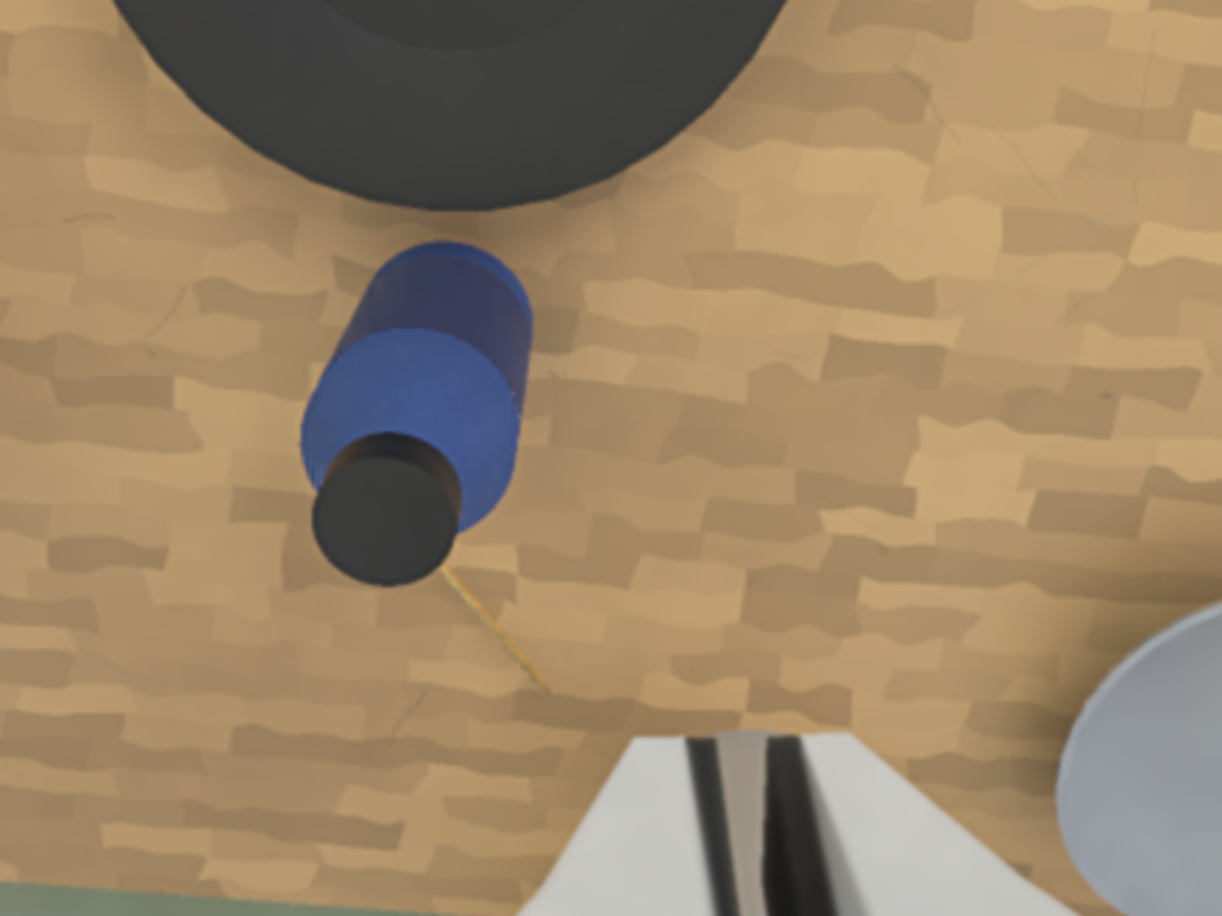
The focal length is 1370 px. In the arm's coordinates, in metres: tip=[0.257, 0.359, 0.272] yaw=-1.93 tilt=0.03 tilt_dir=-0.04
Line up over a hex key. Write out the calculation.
Hex key: pixel (494, 627)
Where the gripper would land: (642, 115)
Gap right in the picture ≈ -0.048 m
Gap up in the picture ≈ -0.163 m
Picture right, in the arm's axes = (cos(yaw), sin(yaw)) = (cos(-1.93), sin(-1.93)) = (-0.352, -0.936)
Picture up, in the arm's axes = (-sin(yaw), cos(yaw)) = (0.936, -0.352)
Move = gap right * picture right + gap up * picture up = -0.048 * (-0.352, -0.936) + (-0.163) * (0.936, -0.352) = (-0.136, 0.102) m
Goal = tip + move = (0.257, 0.359) + (-0.136, 0.102) = (0.121, 0.461) m
Distance to move = sqrt((-0.136)^2 + 0.102^2) = 0.170 m
Lined up already (within 0.02 m)? 0.170 >= 0.02, so no
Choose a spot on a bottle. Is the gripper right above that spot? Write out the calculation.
Bottle: pixel (418, 413)
Where the gripper would land: (642, 115)
Gap right in the picture ≈ -0.051 m
Gap up in the picture ≈ -0.047 m
Picture right, in the arm's axes = (cos(yaw), sin(yaw)) = (cos(-1.93), sin(-1.93)) = (-0.352, -0.936)
Picture up, in the arm's axes = (-sin(yaw), cos(yaw)) = (0.936, -0.352)
Move = gap right * picture right + gap up * picture up = -0.051 * (-0.352, -0.936) + (-0.047) * (0.936, -0.352) = (-0.026, 0.064) m
Goal = tip + move = (0.257, 0.359) + (-0.026, 0.064) = (0.231, 0.423) m
Distance to move = sqrt((-0.026)^2 + 0.064^2) = 0.069 m
Lined up (within 0.02 m)? 0.069 >= 0.02, so no
